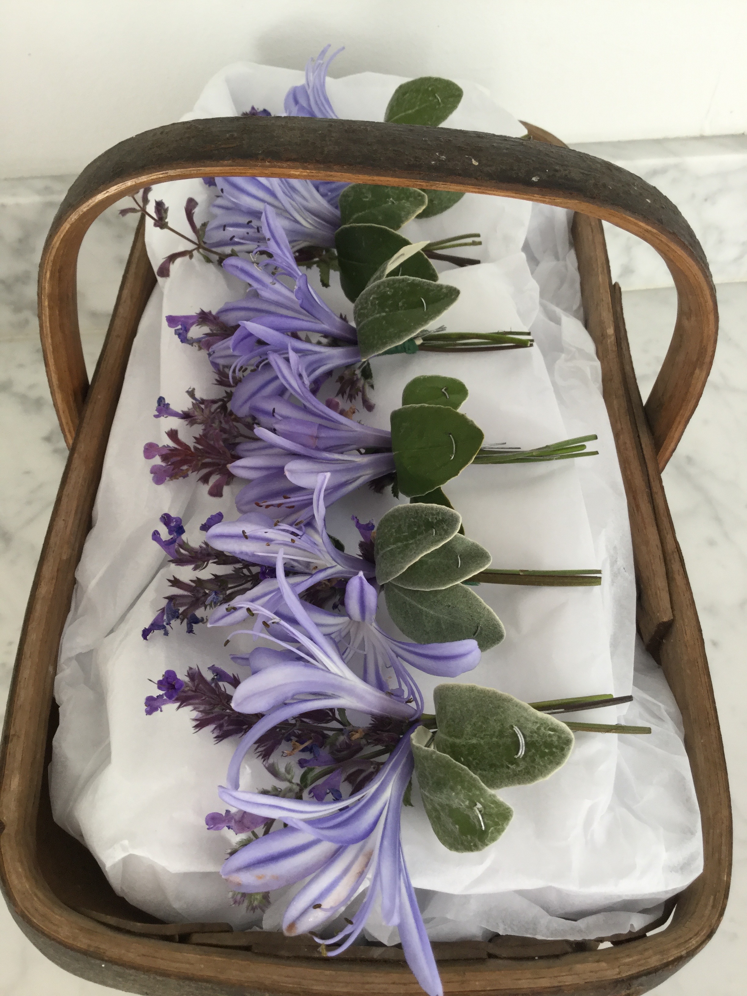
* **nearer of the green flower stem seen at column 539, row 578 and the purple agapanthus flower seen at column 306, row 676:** purple agapanthus flower
